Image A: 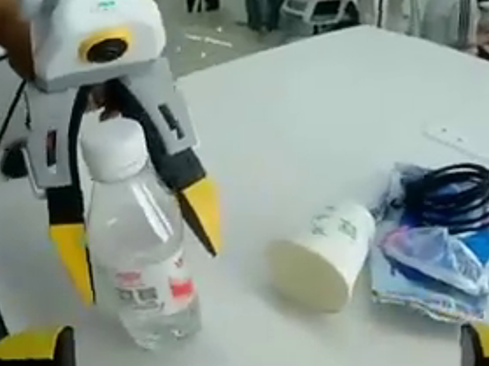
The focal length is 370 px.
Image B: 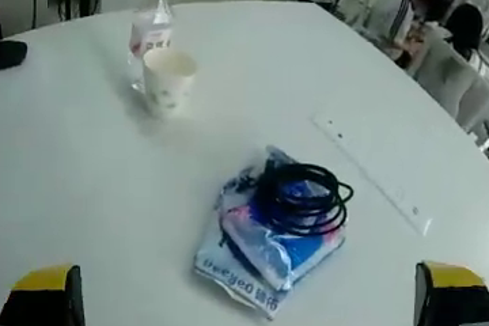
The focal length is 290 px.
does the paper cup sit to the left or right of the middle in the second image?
Left
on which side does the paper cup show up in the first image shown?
Right
